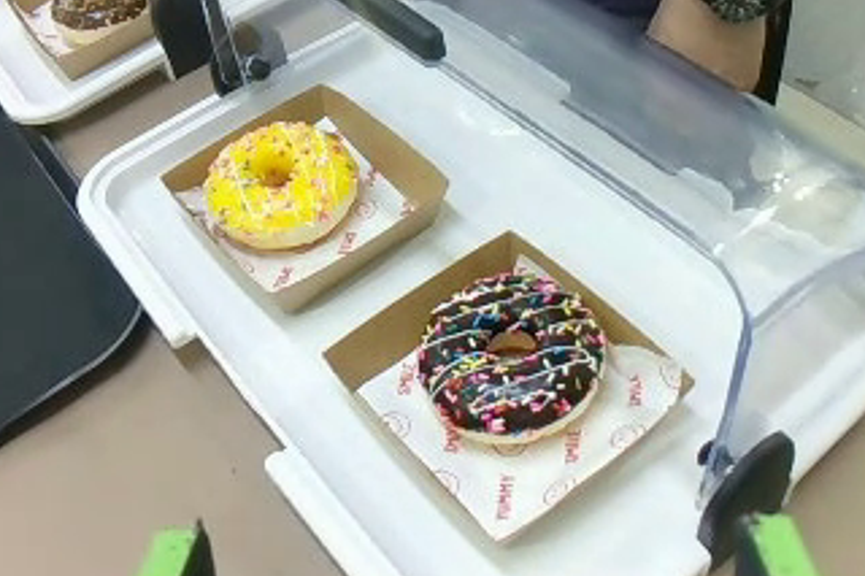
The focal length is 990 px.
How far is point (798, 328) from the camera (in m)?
0.350
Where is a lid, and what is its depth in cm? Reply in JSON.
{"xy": [798, 228], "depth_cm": 33.4}
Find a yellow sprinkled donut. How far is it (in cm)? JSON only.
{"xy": [282, 182], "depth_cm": 58.2}
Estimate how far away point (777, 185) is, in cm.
34.2
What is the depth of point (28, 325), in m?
0.575
